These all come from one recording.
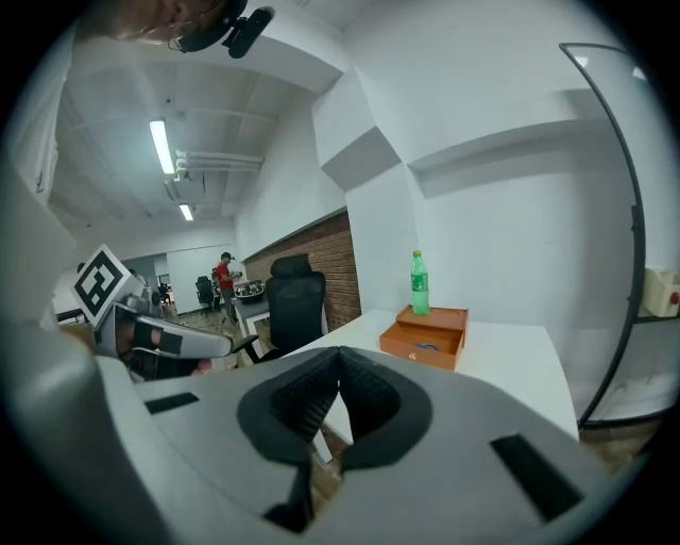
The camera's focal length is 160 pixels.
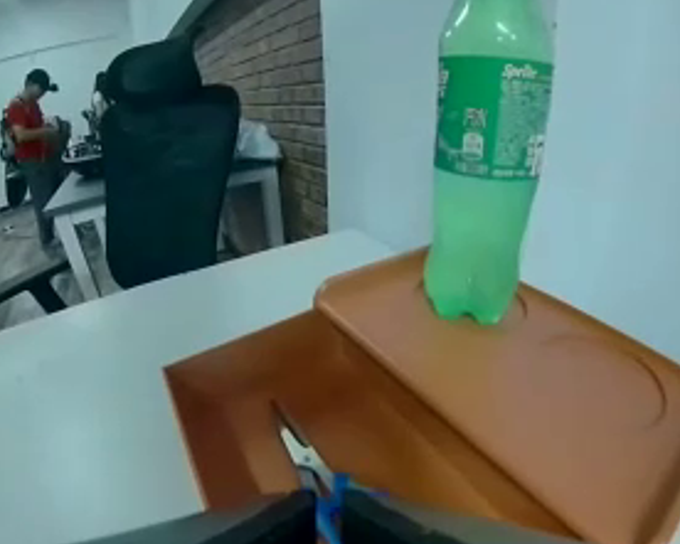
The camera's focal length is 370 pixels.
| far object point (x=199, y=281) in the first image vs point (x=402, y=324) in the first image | point (x=199, y=281) in the first image |
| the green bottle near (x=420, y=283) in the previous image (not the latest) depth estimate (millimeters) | 531 |
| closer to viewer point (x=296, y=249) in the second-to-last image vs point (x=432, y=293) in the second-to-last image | point (x=432, y=293) in the second-to-last image |
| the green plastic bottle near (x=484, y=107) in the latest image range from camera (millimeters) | 170 |
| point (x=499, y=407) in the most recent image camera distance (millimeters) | 172 |
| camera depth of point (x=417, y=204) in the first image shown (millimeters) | 676 |
